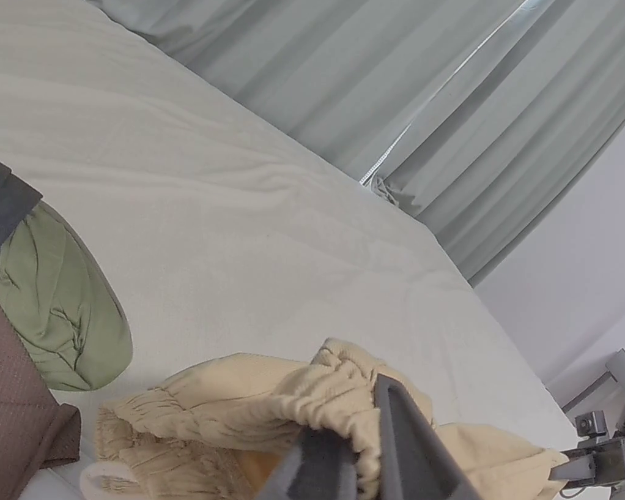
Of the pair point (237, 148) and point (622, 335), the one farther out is point (622, 335).
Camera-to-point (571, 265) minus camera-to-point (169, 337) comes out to 1.432 m.
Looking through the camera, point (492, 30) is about 0.991 m away.
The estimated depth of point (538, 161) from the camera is 1.518 m.
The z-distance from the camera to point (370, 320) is 0.545 m.
